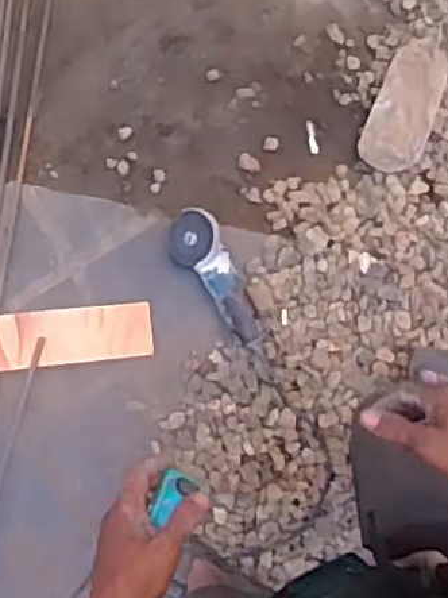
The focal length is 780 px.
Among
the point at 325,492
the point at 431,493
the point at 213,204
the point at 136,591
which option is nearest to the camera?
the point at 136,591

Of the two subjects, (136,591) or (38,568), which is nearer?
(136,591)

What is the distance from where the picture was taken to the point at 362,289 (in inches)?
58.56

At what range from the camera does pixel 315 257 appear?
150.3cm

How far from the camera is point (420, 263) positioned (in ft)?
4.858

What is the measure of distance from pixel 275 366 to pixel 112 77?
685mm

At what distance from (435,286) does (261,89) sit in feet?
1.731

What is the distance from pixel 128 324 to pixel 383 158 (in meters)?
0.603

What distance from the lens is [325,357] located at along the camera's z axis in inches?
57.28

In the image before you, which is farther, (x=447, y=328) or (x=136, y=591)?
(x=447, y=328)

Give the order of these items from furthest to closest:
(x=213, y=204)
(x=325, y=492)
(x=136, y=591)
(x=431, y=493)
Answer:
(x=213, y=204), (x=325, y=492), (x=431, y=493), (x=136, y=591)

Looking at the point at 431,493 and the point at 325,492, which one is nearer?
the point at 431,493

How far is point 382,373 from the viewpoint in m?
1.451

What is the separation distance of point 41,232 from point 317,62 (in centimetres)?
66.8

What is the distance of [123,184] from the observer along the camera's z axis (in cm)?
155.1

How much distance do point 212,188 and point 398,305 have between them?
16.84 inches

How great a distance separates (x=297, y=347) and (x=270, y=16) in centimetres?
69.9

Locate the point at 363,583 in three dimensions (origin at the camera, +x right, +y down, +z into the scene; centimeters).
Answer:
(10.3, 21.0, 61.6)

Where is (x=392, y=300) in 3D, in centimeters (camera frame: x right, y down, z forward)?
(30.7, -0.1, 147.4)

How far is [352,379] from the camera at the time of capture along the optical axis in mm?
1445

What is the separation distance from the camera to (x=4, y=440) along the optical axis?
1414 mm

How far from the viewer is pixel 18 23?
5.148 ft

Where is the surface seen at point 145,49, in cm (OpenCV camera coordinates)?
(-16.7, -52.9, 160.6)
